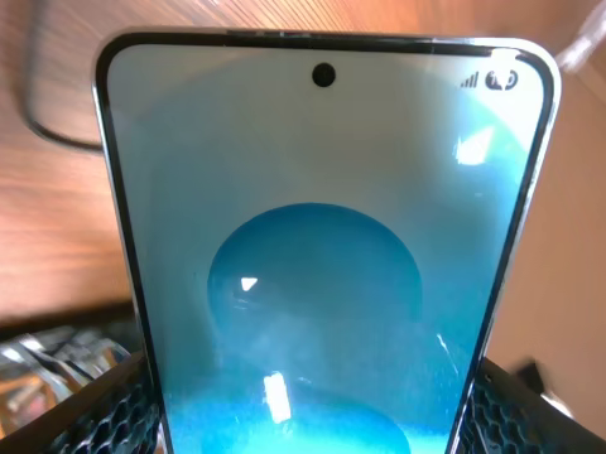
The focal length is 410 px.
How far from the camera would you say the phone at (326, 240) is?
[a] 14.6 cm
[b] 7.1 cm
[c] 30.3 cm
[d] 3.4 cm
[b] 7.1 cm
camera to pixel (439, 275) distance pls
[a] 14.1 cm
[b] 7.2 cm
[b] 7.2 cm
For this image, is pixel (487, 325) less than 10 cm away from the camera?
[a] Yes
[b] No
[a] Yes
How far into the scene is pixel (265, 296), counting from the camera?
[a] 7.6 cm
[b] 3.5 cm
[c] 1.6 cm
[a] 7.6 cm
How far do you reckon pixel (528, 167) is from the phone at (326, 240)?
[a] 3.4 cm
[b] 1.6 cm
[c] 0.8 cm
[a] 3.4 cm
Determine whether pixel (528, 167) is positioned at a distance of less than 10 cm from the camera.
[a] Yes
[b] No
[a] Yes
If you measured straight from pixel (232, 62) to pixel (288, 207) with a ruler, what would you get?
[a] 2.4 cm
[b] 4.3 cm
[a] 2.4 cm
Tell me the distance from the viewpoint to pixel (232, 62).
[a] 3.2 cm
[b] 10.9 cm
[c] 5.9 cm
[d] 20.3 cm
[c] 5.9 cm
